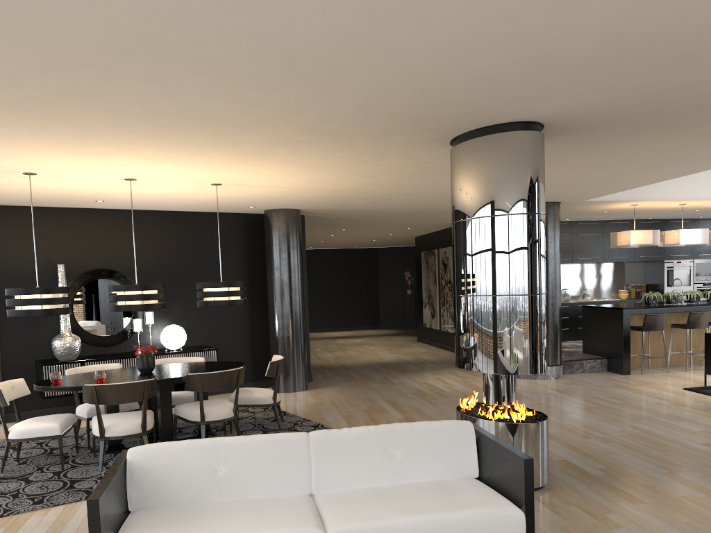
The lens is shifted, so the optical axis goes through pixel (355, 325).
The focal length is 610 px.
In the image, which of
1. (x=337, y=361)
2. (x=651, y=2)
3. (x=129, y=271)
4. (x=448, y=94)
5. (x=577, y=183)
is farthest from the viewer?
(x=337, y=361)

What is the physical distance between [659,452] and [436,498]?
11.0ft

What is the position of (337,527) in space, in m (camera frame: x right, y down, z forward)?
(-0.08, 0.93, 2.82)

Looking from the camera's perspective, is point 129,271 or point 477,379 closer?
point 129,271

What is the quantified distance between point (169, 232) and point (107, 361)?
6.87 feet

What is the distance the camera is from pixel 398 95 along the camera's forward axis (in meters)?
3.69

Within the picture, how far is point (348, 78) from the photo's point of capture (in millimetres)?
3354

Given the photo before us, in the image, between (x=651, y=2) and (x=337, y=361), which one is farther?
(x=337, y=361)

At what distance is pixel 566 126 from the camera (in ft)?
15.1

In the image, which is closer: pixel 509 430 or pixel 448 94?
pixel 448 94

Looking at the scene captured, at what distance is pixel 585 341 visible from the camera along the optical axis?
422 inches

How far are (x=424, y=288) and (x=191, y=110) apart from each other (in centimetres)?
1175

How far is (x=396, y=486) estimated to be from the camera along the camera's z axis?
11.1 feet

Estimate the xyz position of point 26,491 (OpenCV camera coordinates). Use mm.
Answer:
(-2677, 1356, 4991)

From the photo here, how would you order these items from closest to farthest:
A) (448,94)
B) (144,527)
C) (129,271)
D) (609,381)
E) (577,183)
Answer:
(144,527)
(448,94)
(577,183)
(129,271)
(609,381)

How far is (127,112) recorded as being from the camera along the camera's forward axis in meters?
3.85

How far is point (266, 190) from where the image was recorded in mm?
7222

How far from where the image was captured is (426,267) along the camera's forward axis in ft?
49.2

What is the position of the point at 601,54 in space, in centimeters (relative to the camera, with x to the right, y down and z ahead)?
(125, -138, 312)

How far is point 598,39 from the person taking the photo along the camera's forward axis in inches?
115

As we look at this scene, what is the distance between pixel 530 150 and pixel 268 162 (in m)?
2.35

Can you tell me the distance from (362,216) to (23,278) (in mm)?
5247

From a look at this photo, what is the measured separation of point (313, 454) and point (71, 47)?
2.31 meters
